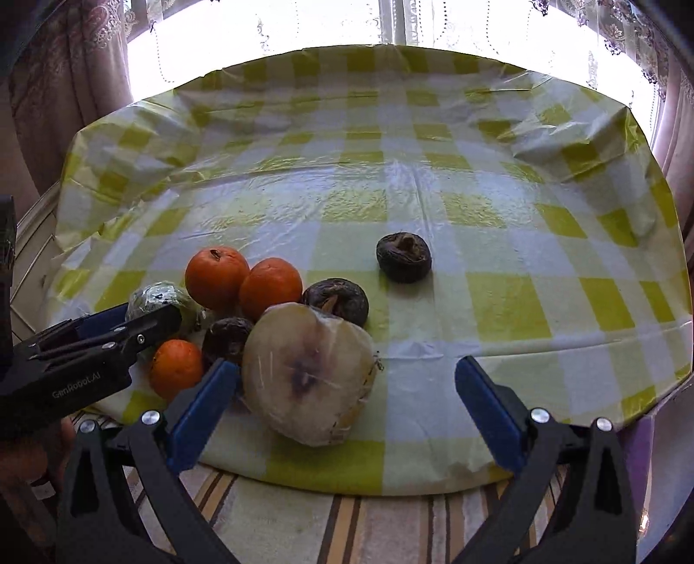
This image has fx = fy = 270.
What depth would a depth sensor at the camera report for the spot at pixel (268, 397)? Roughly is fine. 11 cm
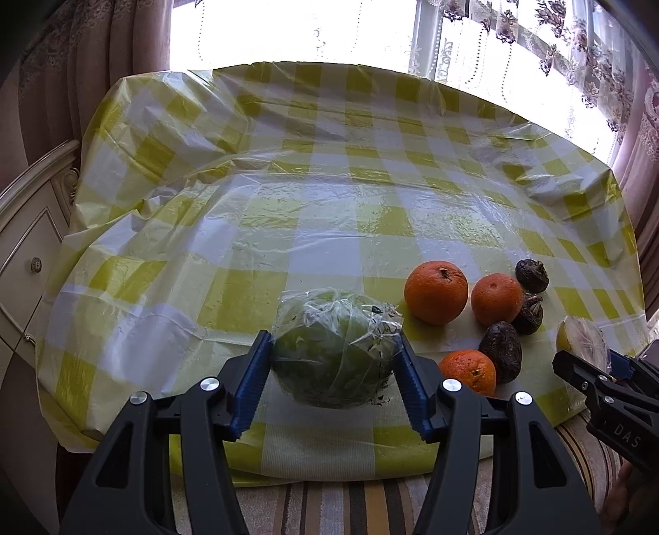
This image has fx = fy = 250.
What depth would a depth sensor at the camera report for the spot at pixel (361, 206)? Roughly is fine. 27 cm
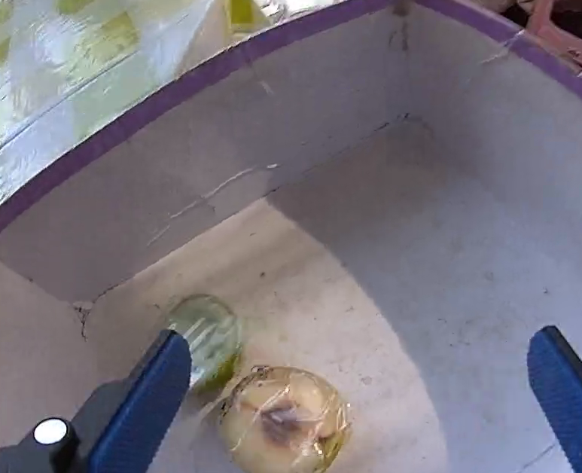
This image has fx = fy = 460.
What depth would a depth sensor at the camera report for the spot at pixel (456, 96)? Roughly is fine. 27 cm
